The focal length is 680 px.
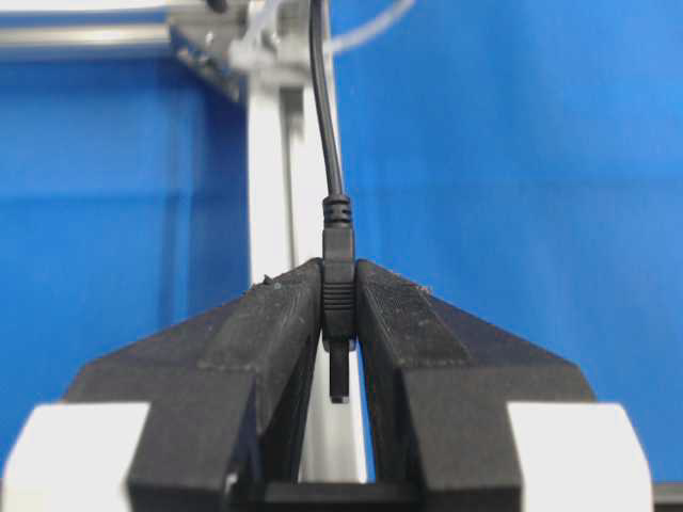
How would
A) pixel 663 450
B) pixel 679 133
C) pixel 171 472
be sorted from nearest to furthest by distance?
pixel 171 472
pixel 663 450
pixel 679 133

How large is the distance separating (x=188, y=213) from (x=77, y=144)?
53 millimetres

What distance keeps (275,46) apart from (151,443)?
186 millimetres

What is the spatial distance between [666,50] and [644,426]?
16.2cm

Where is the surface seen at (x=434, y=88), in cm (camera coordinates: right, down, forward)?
(4.2, -6.6, 27.2)

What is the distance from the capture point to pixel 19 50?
0.261m

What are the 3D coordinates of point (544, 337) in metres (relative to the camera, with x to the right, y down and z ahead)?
(0.073, 0.029, 0.231)

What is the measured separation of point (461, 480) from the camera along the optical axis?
6.0cm

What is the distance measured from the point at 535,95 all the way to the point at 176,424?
0.241 m

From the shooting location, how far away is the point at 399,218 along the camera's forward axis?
9.70 inches

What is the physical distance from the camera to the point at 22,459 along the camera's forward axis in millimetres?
63

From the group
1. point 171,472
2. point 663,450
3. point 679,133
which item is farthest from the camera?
point 679,133

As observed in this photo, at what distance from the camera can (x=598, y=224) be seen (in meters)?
0.249

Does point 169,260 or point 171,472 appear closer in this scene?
point 171,472

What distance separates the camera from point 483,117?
0.267 meters

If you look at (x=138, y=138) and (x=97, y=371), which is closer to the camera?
(x=97, y=371)

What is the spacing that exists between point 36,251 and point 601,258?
200mm

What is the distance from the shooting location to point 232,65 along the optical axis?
0.223 meters

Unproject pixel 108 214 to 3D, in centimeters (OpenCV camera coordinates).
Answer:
(-7.9, -1.3, 24.2)

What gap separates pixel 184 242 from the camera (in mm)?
237

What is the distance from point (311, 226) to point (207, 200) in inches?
1.98

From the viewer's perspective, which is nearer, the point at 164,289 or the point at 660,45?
the point at 164,289

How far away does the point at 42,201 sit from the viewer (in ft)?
0.797
